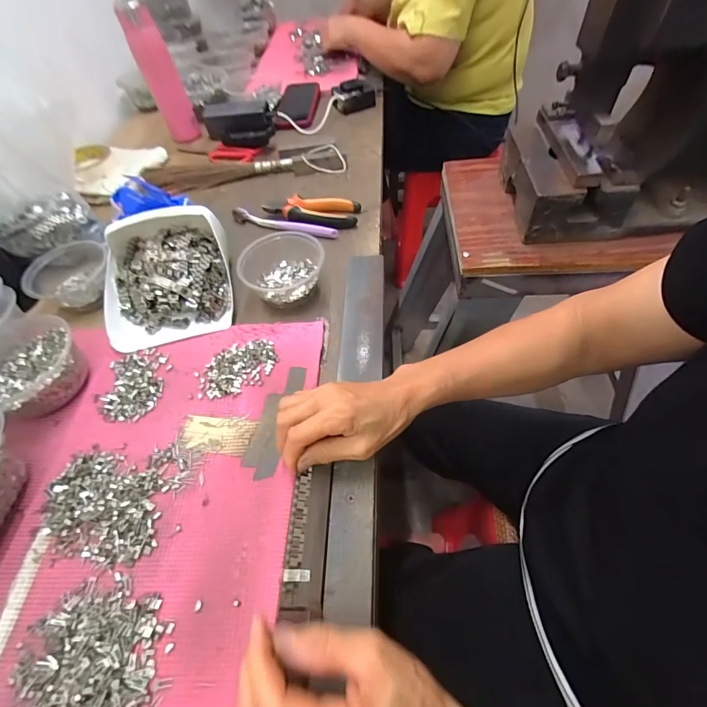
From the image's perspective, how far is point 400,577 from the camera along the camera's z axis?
1.703ft

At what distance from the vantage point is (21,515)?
1.131ft

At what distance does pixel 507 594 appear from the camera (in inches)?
18.61

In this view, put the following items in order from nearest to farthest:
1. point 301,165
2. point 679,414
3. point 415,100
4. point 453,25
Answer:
1. point 679,414
2. point 301,165
3. point 453,25
4. point 415,100

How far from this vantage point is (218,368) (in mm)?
413

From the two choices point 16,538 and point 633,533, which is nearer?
point 633,533

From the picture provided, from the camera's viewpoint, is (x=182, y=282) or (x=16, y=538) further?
(x=182, y=282)

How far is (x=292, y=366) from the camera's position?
0.413 m

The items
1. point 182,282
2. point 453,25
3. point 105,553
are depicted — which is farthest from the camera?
point 453,25

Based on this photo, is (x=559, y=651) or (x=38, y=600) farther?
(x=559, y=651)

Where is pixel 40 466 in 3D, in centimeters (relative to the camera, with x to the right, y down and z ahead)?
(-31.4, 11.3, 37.2)

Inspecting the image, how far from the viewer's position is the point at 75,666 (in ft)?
0.889

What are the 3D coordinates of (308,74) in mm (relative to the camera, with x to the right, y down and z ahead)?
(-109, -670, 892)

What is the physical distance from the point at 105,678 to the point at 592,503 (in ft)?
1.338

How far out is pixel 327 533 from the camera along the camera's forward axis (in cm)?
31.2

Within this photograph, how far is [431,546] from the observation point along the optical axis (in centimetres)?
79.0

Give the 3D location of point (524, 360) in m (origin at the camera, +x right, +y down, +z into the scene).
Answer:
(0.165, 0.007, 0.357)

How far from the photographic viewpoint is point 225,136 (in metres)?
0.740

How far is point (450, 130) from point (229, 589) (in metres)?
1.181

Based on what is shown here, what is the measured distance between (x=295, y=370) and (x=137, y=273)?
250 mm

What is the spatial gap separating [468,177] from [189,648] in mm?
749

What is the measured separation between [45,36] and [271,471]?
1.009 m

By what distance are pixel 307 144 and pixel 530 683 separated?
87.2 cm
